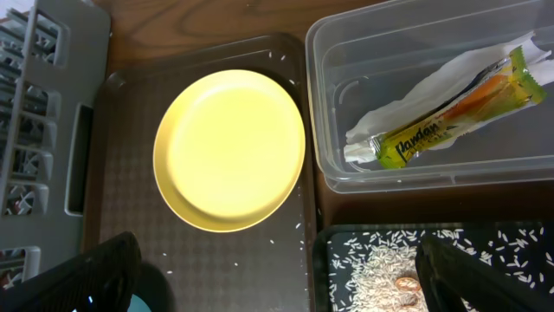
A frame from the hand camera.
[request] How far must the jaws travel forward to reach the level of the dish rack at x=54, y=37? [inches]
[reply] 12.6
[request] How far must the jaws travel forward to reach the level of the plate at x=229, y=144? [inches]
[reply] 9.3
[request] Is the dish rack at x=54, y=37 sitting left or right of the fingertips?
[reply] left
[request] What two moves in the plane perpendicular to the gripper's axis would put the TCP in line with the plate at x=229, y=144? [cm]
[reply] left by 5.4, down by 5.6
